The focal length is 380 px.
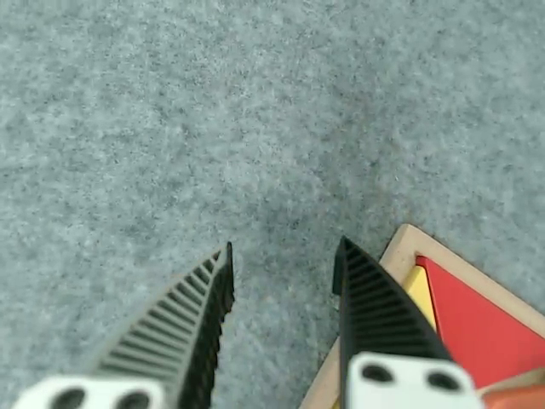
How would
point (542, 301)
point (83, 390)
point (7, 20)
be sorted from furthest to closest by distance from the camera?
point (542, 301) → point (7, 20) → point (83, 390)

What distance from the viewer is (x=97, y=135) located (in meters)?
0.17

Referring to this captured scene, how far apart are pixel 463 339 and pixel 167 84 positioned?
0.19 meters

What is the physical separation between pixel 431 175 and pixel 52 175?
18.4 centimetres

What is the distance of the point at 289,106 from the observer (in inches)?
7.63

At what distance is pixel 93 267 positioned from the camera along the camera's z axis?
0.17 meters

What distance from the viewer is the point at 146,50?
7.17 inches

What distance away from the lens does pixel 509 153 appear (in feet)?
0.71

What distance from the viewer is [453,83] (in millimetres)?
213

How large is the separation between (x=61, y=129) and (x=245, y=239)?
3.76 inches

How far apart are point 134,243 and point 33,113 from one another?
0.237 ft

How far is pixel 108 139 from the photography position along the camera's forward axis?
174mm

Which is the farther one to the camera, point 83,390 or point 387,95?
point 387,95

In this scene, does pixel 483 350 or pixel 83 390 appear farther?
pixel 483 350

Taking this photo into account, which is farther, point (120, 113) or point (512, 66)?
point (512, 66)

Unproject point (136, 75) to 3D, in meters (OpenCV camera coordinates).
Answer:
(-0.063, -0.061, 0.180)

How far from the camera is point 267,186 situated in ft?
0.61

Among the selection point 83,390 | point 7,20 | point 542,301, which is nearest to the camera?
point 83,390

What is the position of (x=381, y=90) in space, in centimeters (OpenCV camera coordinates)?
(5.8, -6.1, 20.4)

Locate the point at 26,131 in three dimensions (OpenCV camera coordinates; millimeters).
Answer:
(-107, -32, 169)

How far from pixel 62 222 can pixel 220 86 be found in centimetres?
9.5

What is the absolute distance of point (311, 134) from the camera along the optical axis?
19.4 cm

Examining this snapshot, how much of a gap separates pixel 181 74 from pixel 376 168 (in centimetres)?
10.7
